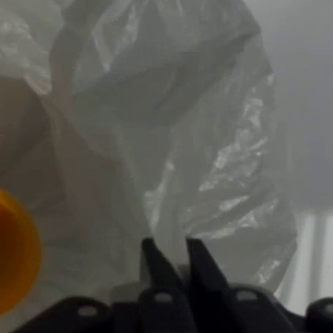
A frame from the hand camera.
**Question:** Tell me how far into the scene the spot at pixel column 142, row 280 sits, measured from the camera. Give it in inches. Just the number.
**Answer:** 5.9

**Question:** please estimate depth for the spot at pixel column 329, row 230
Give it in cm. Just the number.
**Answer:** 32.4

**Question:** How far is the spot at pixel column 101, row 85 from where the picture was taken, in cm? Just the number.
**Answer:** 19.2

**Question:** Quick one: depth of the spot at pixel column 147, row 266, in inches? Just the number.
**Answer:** 5.9

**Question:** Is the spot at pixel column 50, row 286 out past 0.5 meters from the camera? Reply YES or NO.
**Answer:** NO

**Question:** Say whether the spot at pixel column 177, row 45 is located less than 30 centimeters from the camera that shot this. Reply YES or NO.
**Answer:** YES

